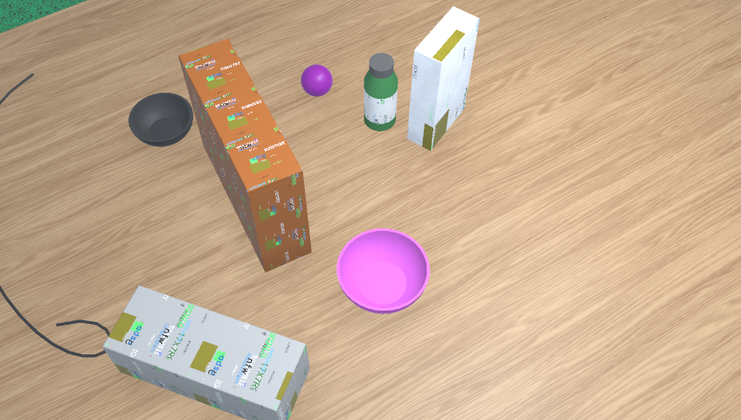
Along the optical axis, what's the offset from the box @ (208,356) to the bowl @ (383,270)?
Approximately 128 mm.
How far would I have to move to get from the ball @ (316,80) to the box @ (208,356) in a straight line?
Roughly 404 mm.
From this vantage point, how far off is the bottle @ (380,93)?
It's about 941 mm away.
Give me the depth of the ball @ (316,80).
1000 mm or so.
